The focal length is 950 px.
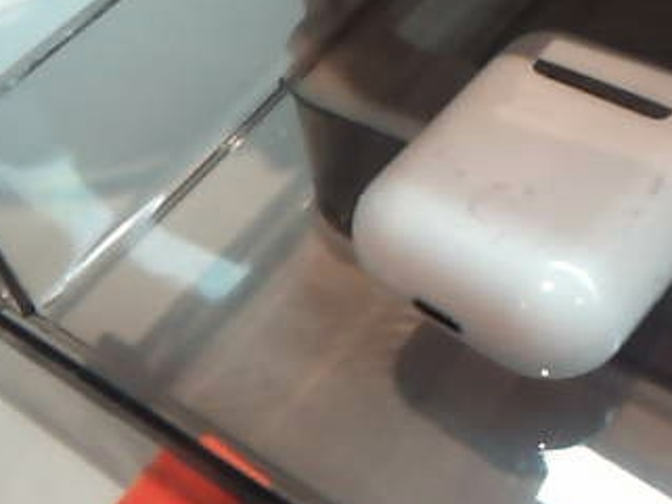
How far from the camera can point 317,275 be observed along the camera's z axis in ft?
0.759

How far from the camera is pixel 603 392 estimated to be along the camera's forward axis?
20.1 centimetres

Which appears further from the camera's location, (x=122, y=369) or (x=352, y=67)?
(x=122, y=369)

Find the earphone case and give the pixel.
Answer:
(557, 201)

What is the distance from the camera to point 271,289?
23.0cm

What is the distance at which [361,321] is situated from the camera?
221mm

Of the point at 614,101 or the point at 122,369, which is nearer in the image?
the point at 614,101

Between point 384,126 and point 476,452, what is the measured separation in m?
0.069

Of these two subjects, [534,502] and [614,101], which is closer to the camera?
[614,101]

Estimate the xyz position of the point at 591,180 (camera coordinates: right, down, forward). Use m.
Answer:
(0.035, -0.010, 0.134)

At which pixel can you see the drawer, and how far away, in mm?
(308, 385), 211 mm

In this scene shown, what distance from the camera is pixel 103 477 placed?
0.203 meters

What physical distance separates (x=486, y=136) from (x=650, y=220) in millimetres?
26

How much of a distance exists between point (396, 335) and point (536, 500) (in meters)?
0.048

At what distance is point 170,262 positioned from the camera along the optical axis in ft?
0.788

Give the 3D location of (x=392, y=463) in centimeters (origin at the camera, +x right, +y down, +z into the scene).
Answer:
(1.1, 4.3, 19.7)

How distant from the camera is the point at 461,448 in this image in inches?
7.76

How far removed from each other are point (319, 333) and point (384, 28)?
72mm

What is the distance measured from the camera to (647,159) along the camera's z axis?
0.443 feet
